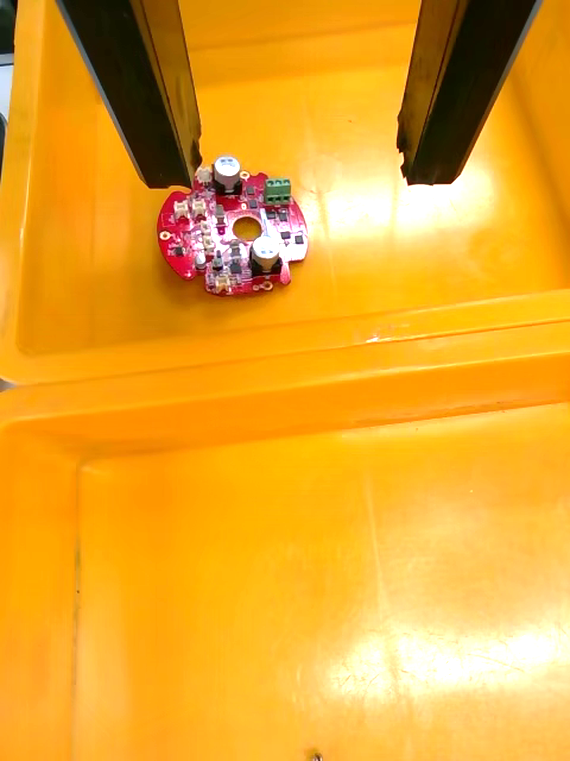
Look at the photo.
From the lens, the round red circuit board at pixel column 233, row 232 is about 283 millimetres away.
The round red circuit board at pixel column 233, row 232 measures 91 millimetres across.
